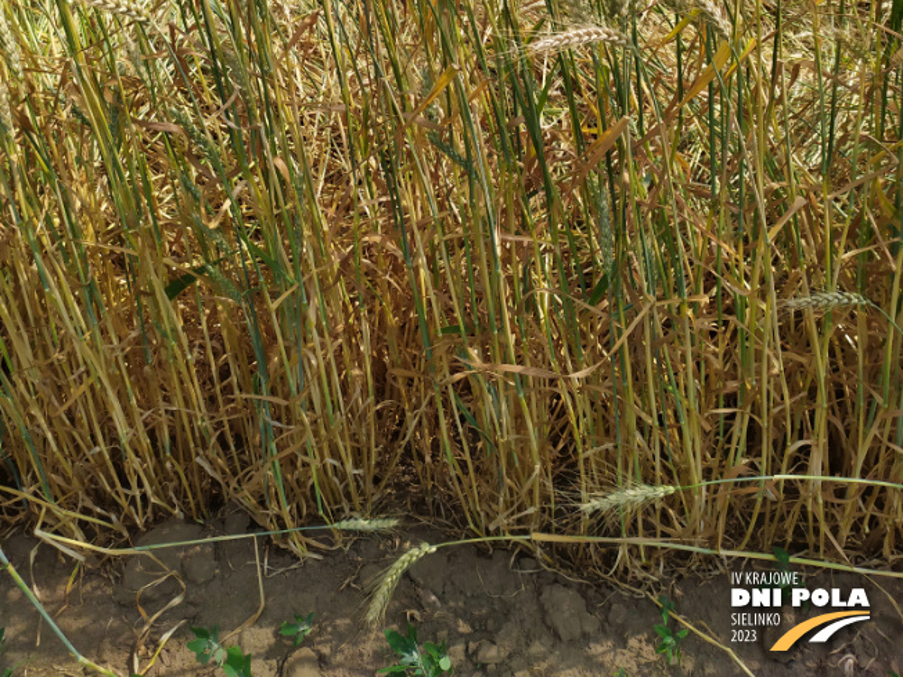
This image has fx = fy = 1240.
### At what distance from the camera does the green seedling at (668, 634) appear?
It's 108.3cm away.

